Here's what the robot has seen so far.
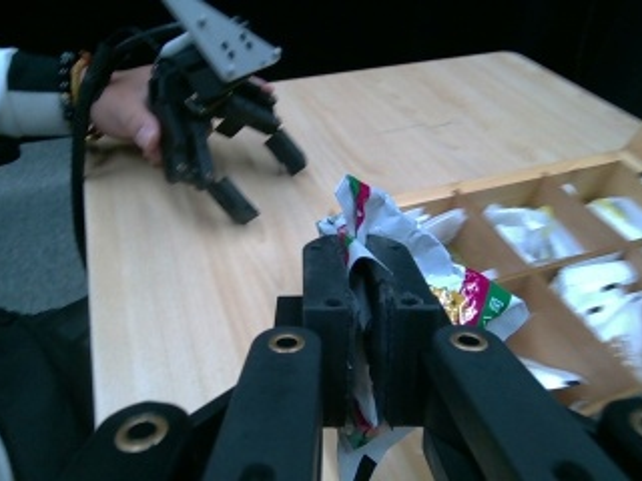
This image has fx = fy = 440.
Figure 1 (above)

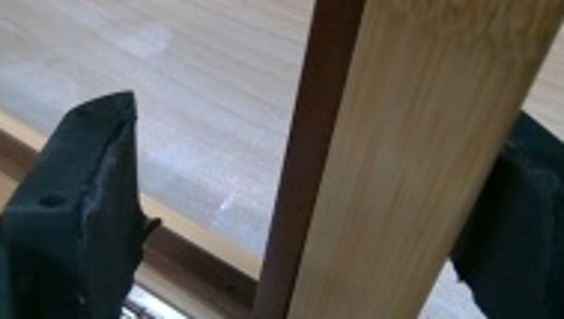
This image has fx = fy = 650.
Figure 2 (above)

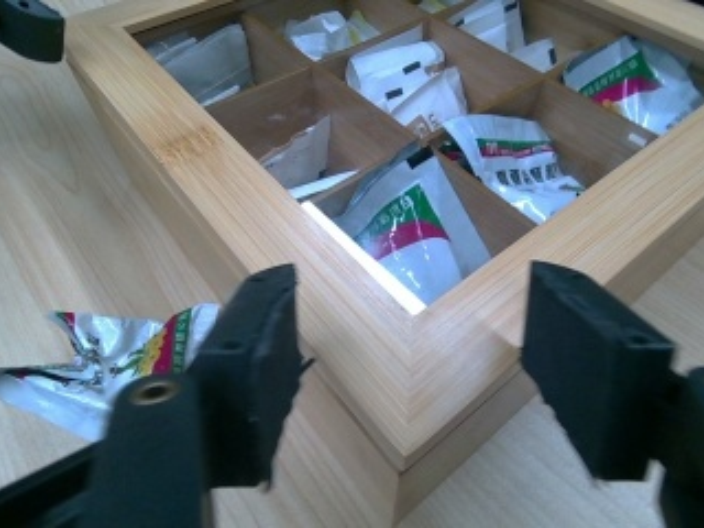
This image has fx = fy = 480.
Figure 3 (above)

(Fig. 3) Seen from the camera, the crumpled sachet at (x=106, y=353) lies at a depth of 19.9 centimeters.
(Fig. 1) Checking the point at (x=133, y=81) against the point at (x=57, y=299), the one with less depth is the point at (x=133, y=81).
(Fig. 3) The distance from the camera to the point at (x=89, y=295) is 23.0 centimeters.
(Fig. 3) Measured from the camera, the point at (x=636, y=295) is 20.8 centimeters away.
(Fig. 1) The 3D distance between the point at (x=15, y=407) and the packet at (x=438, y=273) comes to 27.9 centimeters.
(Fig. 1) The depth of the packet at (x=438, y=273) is 13.1 centimeters.
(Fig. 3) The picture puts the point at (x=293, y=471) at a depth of 17.8 centimeters.
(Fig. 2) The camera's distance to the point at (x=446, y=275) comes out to 21.4 centimeters.
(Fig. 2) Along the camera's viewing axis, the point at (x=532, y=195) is 7.5 centimeters out.
